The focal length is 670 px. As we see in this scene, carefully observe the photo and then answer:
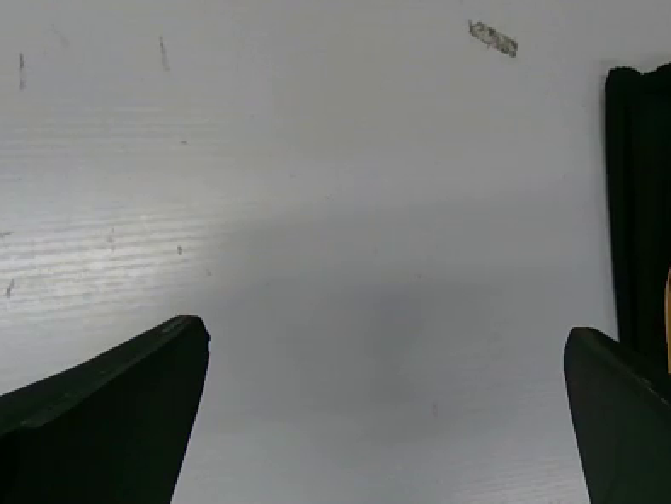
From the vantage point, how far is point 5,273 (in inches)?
12.91

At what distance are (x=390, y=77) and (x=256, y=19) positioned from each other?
2.93 inches

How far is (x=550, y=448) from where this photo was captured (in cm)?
36.8

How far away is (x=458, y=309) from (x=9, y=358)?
22.2 centimetres

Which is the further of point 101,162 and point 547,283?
point 547,283

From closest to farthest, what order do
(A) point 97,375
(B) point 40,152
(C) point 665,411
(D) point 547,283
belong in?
(C) point 665,411, (A) point 97,375, (B) point 40,152, (D) point 547,283

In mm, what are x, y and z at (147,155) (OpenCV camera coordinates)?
(-91, -47, 338)

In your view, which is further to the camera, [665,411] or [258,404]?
[258,404]

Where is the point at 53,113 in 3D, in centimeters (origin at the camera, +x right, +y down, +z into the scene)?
(-13.2, -6.6, 33.2)

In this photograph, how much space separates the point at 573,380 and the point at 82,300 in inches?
10.13

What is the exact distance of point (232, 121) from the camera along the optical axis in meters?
0.344

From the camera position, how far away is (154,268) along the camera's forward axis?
1.108 feet

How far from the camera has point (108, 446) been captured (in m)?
0.108

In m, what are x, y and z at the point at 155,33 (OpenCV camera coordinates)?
(-0.087, -0.107, 0.339)

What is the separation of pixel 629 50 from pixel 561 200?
0.100 metres

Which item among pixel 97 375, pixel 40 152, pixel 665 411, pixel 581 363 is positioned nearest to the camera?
pixel 665 411

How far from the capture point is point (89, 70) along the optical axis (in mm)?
334

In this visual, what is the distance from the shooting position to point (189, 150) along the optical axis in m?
0.341

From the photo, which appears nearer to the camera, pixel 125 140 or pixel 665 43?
pixel 125 140

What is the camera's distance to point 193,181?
34.1 centimetres

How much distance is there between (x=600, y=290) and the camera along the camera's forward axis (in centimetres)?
37.3

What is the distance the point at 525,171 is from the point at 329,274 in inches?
4.90

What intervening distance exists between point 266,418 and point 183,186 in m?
0.123
